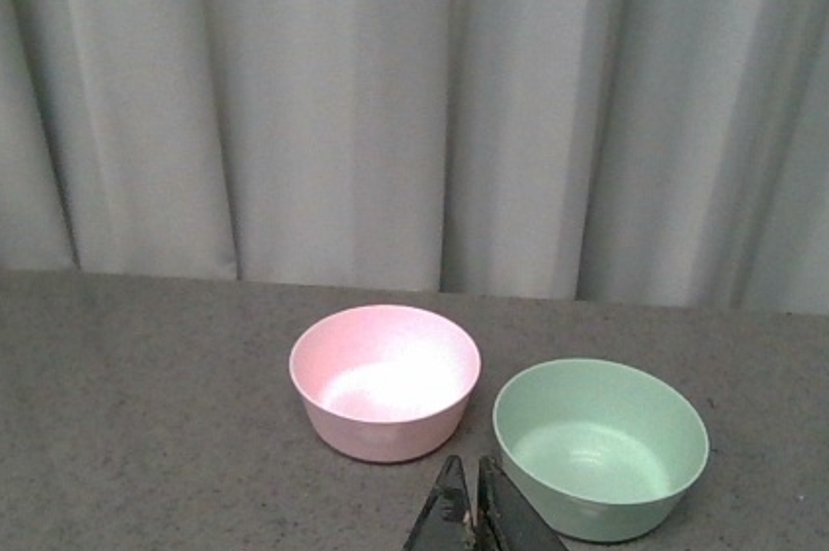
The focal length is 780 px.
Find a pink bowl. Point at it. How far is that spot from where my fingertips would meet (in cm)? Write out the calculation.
Where the fingertips would meet: at (447, 477), depth: about 10.0 cm
Pink bowl: at (382, 376), depth: about 54.4 cm
Ahead = object depth - fingertip depth = 54.4 - 10.0 = 44.4 cm
Right of the fingertips: about -1.1 cm
Down from the fingertips: about 2.9 cm
Distance = sqrt(ahead^2 + right^2 + down^2) = sqrt(44.4^2 + (-1.1)^2 + 2.9^2) = 44.5 cm
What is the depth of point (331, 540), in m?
0.427
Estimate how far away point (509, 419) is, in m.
0.467
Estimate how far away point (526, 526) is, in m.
0.084
